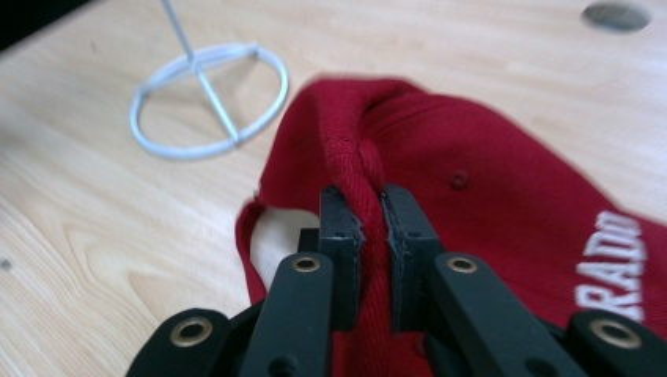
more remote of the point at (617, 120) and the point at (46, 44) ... the point at (46, 44)
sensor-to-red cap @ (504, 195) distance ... 0.168 m
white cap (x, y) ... not in view
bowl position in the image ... not visible
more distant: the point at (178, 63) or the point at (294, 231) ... the point at (178, 63)
